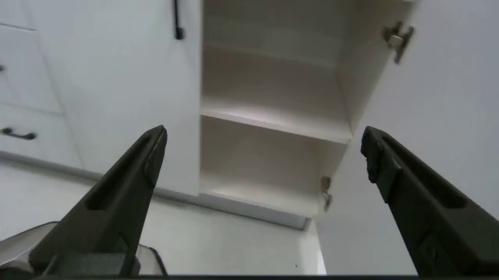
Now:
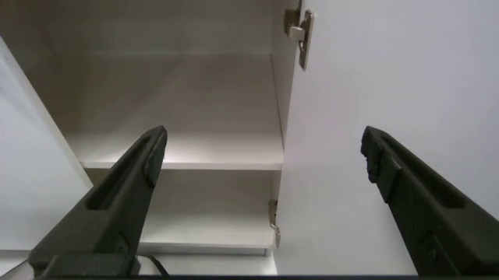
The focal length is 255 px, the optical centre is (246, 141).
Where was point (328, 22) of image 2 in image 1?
[428, 33]
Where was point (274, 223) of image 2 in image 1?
[325, 192]
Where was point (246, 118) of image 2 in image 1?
[320, 106]
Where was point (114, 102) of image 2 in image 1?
[218, 77]
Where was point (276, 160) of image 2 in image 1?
[343, 135]
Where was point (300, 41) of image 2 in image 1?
[397, 46]
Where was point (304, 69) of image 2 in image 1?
[397, 63]
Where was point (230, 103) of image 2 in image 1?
[306, 94]
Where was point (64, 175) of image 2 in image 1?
[190, 115]
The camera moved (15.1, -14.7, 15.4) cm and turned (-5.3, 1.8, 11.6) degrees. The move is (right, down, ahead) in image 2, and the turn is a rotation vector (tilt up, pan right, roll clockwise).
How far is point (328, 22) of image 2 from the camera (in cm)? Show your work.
Match in image 1: (428, 33)
Lens distortion: small
With the camera's turn undone = (428, 33) rotated by (5.3, -1.8, -11.6) degrees = (397, -29)
Shift in x = 397 - 328 = 69 px
Pixels from centre = 397 - 246 = 151 px
Depth = (focal length * move right - pixels from centre * move ahead) / shift = (255 * 15.1 - 151 * 15.4) / 69 = (3850.5 - 2325.4) / 69 = 1525.1 / 69 = 22.1 cm
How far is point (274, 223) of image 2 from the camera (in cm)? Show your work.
Match in image 1: (325, 192)
Lens distortion: small
With the camera's turn undone = (325, 192) rotated by (5.3, -1.8, -11.6) degrees = (322, 152)
Shift in y = 152 - 223 = -71 px
Pixels from centre = 152 - 141 = 11 px
Depth = (focal length * move down - pixels from centre * move ahead) / shift = (255 * (-14.7) - 11 * 15.4) / (-71) = (-3748.5 - 169.4) / (-71) = -3917.9 / (-71) = 55.2 cm
